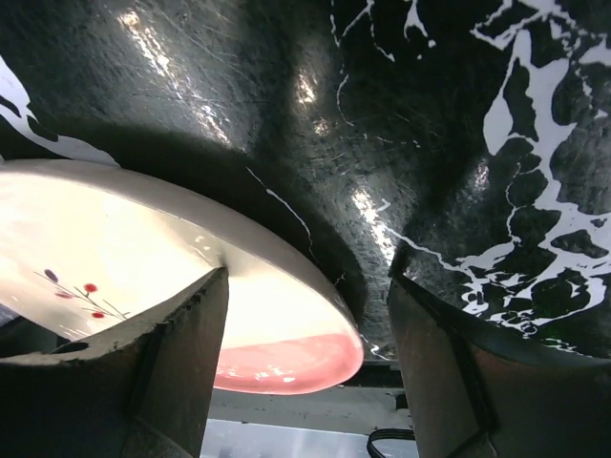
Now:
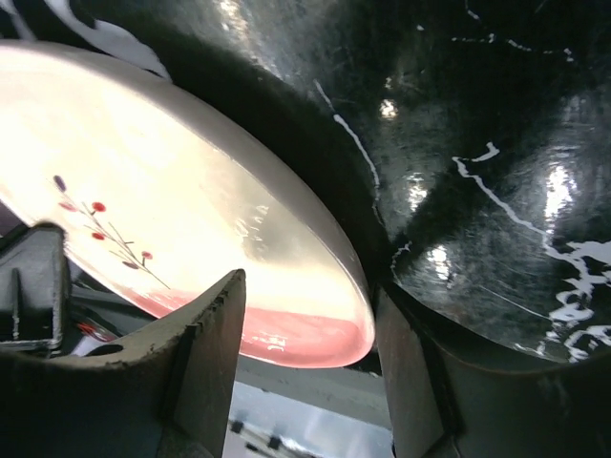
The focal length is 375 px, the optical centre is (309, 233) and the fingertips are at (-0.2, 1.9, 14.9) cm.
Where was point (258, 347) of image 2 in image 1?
[236, 380]
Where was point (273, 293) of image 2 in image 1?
[247, 330]
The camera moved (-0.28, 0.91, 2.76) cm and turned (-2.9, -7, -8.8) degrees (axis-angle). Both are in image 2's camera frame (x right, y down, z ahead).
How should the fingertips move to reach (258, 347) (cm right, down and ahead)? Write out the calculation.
Match in image 1: (236, 380)
Lens distortion: small
Corrected for the turn = (236, 380) rotated by (2.9, 7, 8.8) degrees = (264, 347)
Disparity in x = 264 - 258 = 6 px, too small to triangulate
Depth ≈ 21.6 cm
Right of the camera = (x - centre x) * depth / focal length = (258 - 309) * 21.6 / 375 = -2.9 cm
Down from the camera = (y - centre y) * depth / focal length = (347 - 233) * 21.6 / 375 = 6.6 cm
From the fingertips = (right, down, depth) - fingertips = (-2.9, 6.6, 21.6) - (-0.2, 1.9, 14.9) = (-2.7, 4.7, 6.7) cm
Would closing now pinch that exact spot? no
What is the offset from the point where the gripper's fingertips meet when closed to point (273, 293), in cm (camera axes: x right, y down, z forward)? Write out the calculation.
Match in image 1: (247, 330)
Lens distortion: small
Corrected for the turn = (247, 330) rotated by (2.9, 7, 8.8) degrees = (281, 302)
Disparity in y = 302 - 293 = 9 px, too small to triangulate
Depth ≈ 17.5 cm
Right of the camera = (x - centre x) * depth / focal length = (273 - 309) * 17.5 / 375 = -1.7 cm
Down from the camera = (y - centre y) * depth / focal length = (293 - 233) * 17.5 / 375 = 2.8 cm
From the fingertips = (right, down, depth) - fingertips = (-1.7, 2.8, 17.5) - (-0.2, 1.9, 14.9) = (-1.5, 0.9, 2.6) cm
Would closing now pinch that exact spot? no
